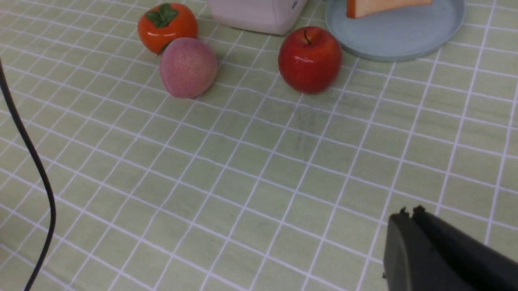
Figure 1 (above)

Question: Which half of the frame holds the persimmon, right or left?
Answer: left

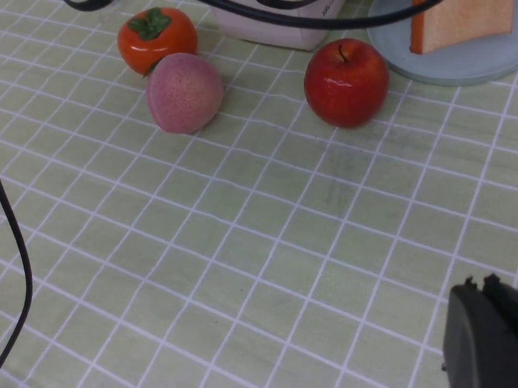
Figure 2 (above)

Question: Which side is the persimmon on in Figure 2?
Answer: left

